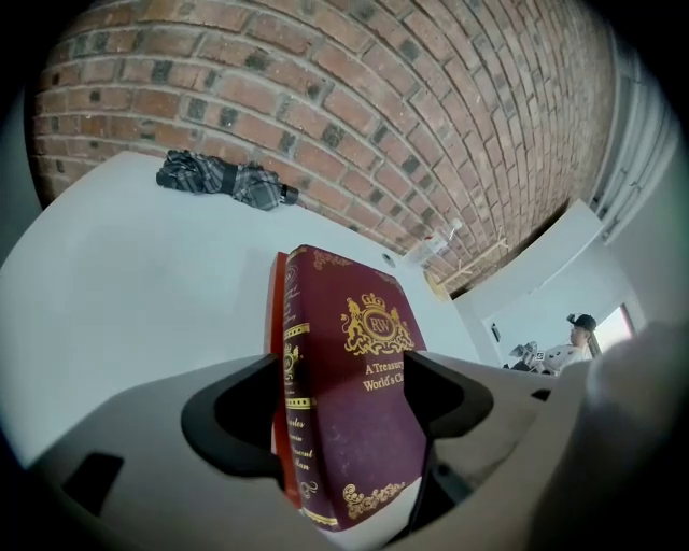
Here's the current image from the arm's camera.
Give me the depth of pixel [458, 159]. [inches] 13.0 inches
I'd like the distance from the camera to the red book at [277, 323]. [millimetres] 141 millimetres
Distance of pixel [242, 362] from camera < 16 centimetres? yep
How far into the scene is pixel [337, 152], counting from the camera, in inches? 11.4 inches
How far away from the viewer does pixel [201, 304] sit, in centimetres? 13.6 centimetres
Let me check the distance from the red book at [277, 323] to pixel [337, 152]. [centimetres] 34.1 centimetres
